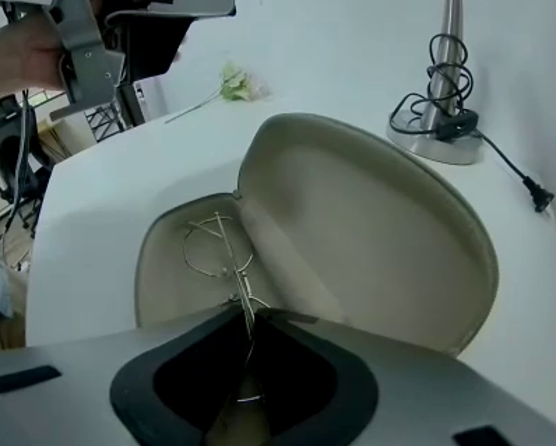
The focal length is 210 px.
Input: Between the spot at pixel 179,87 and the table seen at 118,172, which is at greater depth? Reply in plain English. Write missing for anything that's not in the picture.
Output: Measured from the camera, the farther of the spot at pixel 179,87 and the table seen at 118,172 is the spot at pixel 179,87.
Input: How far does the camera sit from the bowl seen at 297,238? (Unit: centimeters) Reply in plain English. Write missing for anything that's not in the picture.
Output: missing
